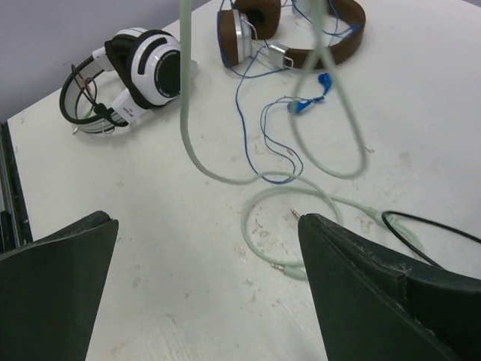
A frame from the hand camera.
* **gripper nearer the brown headphones @ column 246, row 22 vs the glossy round-cupped white headset @ column 140, row 53:** the glossy round-cupped white headset
